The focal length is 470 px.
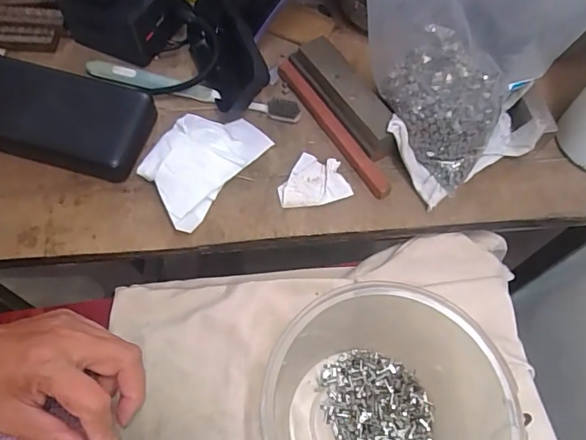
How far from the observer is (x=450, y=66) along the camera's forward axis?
1.275ft

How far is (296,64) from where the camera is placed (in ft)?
1.31

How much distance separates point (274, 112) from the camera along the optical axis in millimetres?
386

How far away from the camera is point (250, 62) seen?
1.172ft

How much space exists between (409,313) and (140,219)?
0.21 metres

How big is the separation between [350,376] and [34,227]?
0.25 meters

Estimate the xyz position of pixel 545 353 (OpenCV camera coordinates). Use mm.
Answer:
(304, 160, 563)

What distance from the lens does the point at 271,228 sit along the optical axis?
346 millimetres

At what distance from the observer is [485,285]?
364 mm

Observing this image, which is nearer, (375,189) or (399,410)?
(399,410)

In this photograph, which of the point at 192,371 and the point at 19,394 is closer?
the point at 19,394

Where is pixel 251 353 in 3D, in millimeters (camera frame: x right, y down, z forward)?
(-28, 92, 323)

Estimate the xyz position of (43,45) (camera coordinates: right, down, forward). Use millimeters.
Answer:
(-216, -151, 413)

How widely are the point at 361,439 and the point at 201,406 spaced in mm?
109

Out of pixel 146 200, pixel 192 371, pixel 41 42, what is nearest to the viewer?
pixel 192 371

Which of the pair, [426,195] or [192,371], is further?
[426,195]

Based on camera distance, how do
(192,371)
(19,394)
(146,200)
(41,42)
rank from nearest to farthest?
(19,394), (192,371), (146,200), (41,42)

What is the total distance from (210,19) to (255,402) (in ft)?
1.00

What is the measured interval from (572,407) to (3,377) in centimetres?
56.7

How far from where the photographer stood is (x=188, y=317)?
0.34 m

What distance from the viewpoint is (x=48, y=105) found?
14.48 inches

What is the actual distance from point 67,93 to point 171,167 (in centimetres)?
11.0

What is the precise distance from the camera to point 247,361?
0.32 meters
